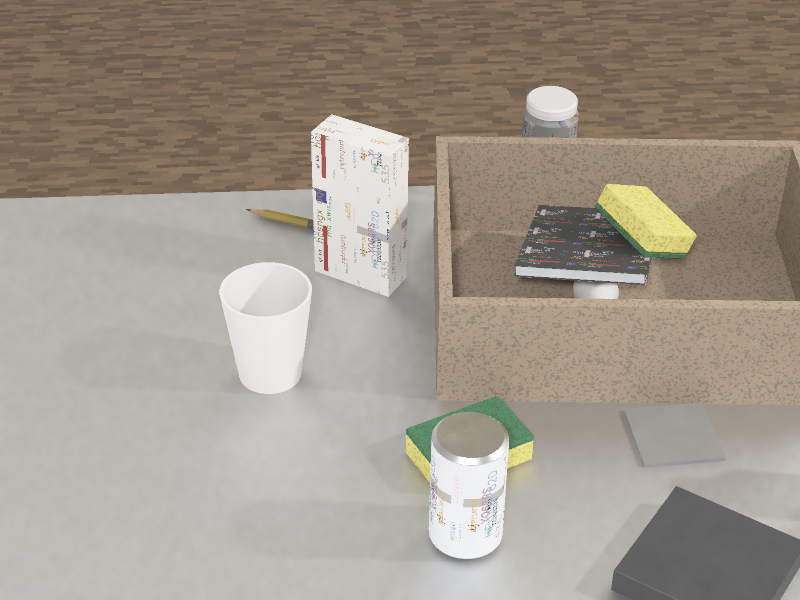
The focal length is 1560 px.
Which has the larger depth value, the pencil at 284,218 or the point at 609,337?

the pencil at 284,218

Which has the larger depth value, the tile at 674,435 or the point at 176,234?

the point at 176,234

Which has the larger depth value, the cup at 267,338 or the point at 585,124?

the point at 585,124

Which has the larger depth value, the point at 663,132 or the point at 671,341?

the point at 663,132

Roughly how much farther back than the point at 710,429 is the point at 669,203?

0.24 m

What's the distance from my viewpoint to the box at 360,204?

1.62 m

